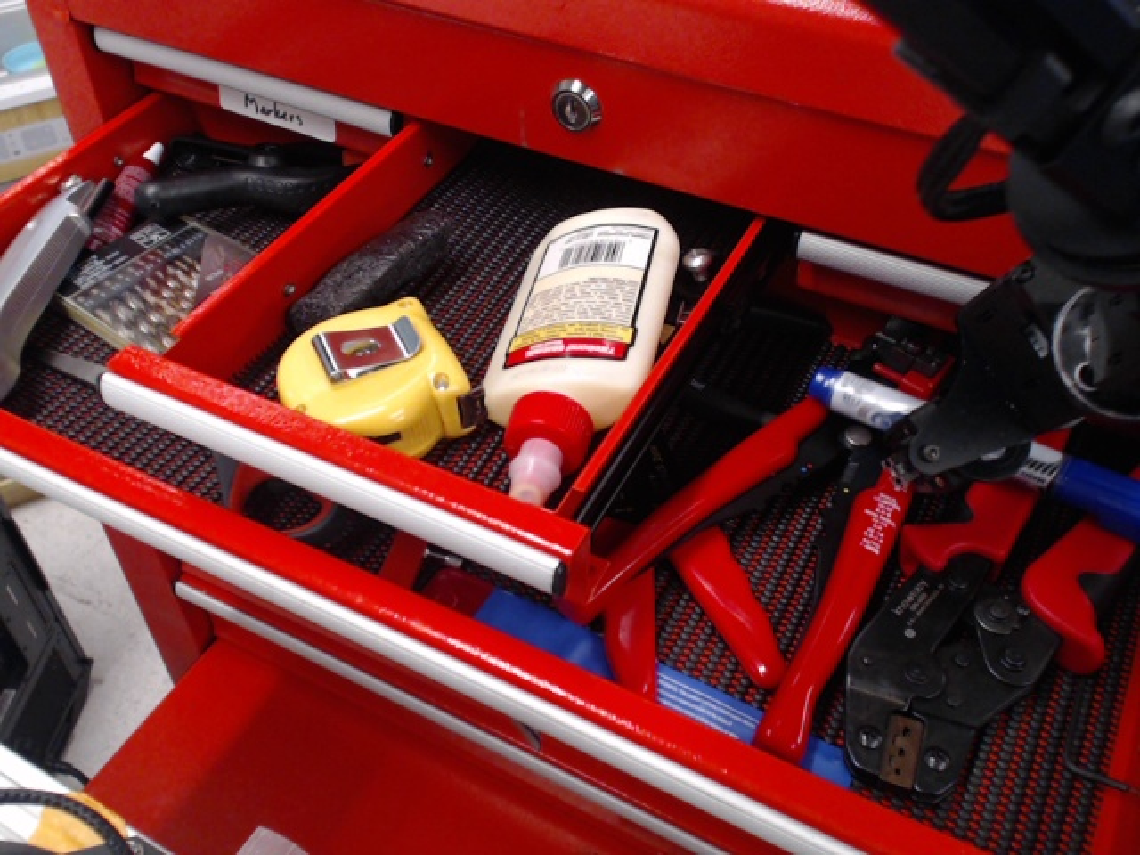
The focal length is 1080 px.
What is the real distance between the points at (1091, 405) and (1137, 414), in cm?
1.3
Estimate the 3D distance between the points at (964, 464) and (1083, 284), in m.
0.17
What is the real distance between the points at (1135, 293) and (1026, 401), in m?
0.15
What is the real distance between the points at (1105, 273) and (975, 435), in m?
0.16
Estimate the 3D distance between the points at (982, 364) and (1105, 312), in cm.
5.8
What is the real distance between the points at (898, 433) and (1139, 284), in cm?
18.9
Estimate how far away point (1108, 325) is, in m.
0.28
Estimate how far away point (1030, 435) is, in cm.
33.9
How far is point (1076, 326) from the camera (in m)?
0.30
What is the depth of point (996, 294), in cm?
31.5
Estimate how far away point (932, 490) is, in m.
0.36
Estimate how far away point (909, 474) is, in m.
0.35
